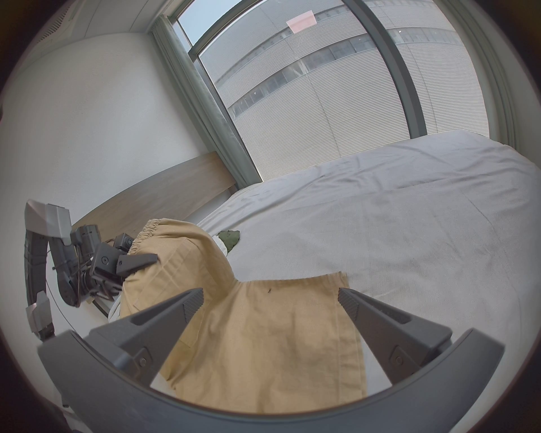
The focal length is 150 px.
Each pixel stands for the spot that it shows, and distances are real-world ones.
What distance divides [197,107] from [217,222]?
3.747ft

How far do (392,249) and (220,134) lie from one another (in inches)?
55.37

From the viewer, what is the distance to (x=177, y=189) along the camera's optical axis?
0.975 meters

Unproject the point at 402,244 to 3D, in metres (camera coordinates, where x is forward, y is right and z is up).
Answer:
(0.196, 0.230, -0.047)

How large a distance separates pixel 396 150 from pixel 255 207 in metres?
0.800

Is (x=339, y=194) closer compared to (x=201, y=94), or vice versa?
(x=339, y=194)

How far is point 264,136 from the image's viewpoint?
1.211 metres

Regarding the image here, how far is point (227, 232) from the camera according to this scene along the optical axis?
1.705 feet

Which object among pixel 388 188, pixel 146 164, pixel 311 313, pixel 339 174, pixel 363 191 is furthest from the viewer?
pixel 146 164

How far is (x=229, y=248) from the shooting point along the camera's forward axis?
47.2 centimetres

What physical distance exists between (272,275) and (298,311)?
0.114 meters

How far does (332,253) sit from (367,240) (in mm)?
73

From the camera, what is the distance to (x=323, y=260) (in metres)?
0.263

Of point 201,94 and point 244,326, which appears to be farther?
point 201,94

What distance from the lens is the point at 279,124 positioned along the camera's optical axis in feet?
3.595

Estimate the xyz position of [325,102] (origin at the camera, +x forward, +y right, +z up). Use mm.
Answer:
(868, 412, 842)

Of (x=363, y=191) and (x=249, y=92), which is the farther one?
(x=249, y=92)

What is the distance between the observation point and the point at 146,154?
0.863 metres

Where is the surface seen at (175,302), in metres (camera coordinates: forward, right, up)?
(0.064, -0.051, -0.046)

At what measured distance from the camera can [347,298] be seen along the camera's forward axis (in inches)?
3.05

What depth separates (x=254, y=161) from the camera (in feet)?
4.538

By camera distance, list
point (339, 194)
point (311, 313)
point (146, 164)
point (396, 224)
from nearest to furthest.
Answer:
point (311, 313), point (396, 224), point (339, 194), point (146, 164)

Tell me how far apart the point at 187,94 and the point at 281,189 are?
134.6 centimetres
